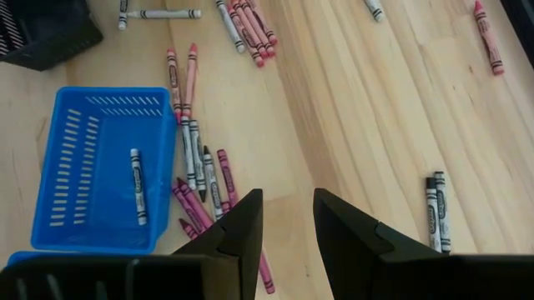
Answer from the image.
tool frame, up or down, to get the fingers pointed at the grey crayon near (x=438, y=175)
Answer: To aim directly at the grey crayon near (x=438, y=175), the end effector must shift, in its own frame, down.
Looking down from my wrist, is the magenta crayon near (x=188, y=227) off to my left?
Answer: Yep.
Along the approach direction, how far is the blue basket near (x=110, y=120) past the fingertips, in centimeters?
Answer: The blue basket near (x=110, y=120): 20.8 centimeters.
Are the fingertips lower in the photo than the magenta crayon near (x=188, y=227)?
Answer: Nope.
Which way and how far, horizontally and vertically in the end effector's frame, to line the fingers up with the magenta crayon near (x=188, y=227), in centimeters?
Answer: It's 9.1 centimeters left and 11.8 centimeters down in the gripper's frame.
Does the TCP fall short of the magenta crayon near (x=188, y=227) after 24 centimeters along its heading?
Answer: Nope.
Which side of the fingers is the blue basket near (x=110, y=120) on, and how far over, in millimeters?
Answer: For the blue basket near (x=110, y=120): 188 millimeters left.
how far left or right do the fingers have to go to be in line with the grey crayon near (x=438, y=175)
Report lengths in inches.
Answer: I'd say 6.7 inches right.
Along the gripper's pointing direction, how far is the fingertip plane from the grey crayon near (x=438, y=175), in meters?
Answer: 0.160 meters forward.
